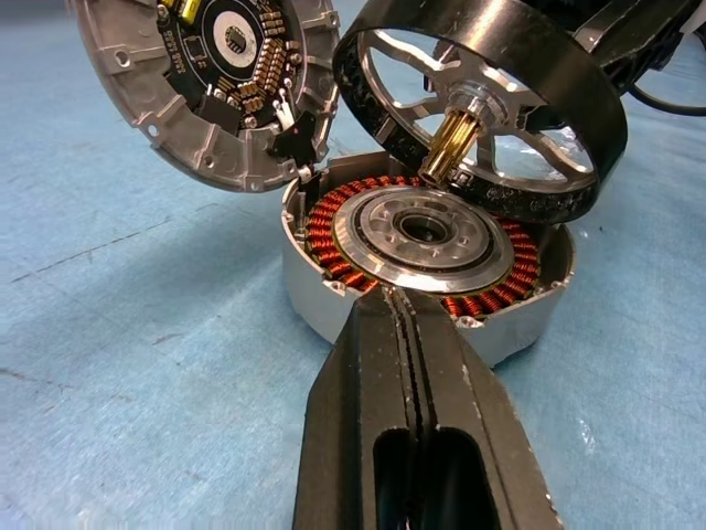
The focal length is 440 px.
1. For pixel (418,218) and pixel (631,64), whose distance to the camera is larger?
Pixel (418,218) is the more distant one.
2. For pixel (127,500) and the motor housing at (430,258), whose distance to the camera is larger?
The motor housing at (430,258) is the more distant one.
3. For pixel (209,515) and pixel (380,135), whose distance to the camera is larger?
Pixel (380,135) is the more distant one.
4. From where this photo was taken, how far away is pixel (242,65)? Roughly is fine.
Looks like 135 millimetres.
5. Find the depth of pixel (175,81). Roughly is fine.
That's 118 millimetres.
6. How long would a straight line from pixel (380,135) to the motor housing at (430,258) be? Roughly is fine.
Looks like 48 millimetres.
